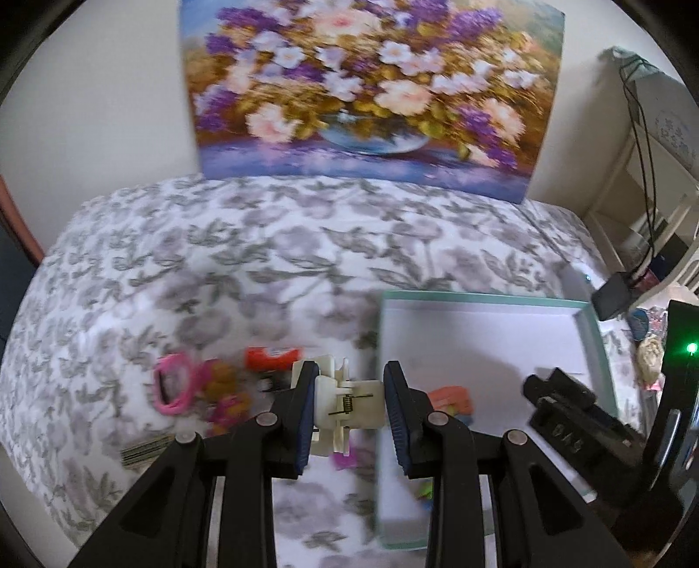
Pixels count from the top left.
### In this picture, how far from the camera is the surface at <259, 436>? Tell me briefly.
About 6.8 cm.

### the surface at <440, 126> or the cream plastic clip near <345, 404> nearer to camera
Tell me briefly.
The cream plastic clip near <345, 404> is nearer the lens.

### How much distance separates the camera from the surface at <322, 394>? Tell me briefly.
Maybe 10.9 cm.

